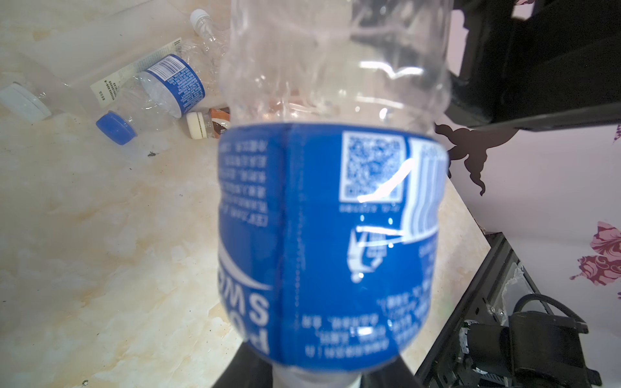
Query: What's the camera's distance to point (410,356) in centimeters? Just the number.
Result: 32.1
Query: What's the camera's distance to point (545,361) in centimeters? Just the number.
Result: 25.7
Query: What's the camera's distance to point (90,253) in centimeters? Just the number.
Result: 20.9
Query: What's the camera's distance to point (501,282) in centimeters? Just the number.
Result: 47.8
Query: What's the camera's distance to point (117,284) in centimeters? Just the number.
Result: 21.0
